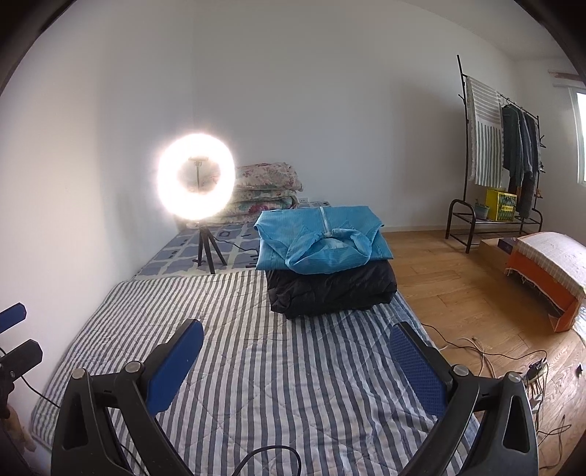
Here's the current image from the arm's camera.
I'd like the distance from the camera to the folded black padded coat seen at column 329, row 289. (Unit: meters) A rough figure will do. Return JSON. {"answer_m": 0.45}
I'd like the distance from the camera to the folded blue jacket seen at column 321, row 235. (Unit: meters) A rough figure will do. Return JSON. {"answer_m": 0.54}
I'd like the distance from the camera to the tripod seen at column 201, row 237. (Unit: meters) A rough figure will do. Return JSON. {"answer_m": 0.76}
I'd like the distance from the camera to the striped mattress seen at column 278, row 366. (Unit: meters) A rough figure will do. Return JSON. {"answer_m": 0.40}
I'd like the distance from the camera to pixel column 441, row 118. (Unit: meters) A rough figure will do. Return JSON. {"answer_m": 1.44}
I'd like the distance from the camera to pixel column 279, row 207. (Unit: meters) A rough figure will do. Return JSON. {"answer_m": 1.29}
